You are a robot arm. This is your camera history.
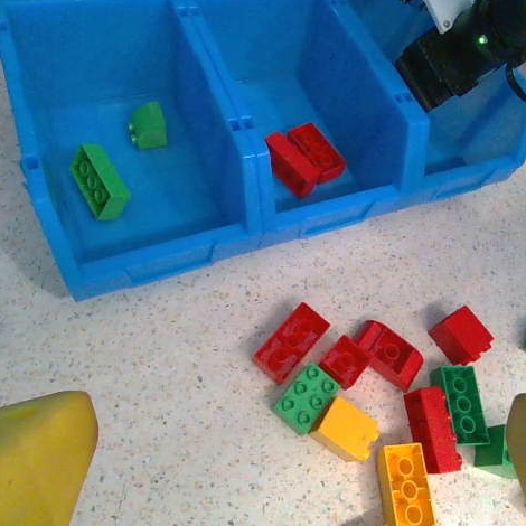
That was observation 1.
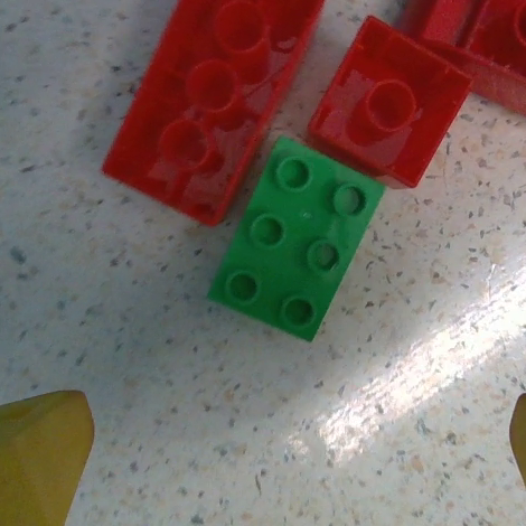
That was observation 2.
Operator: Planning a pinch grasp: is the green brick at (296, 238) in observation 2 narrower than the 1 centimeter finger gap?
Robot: no
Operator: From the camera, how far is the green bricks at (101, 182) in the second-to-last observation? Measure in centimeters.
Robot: 37.8 centimeters
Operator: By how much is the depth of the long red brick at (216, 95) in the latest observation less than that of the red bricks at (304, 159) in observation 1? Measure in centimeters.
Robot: 32.1 centimeters
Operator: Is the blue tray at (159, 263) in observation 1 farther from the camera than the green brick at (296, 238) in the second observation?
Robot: yes
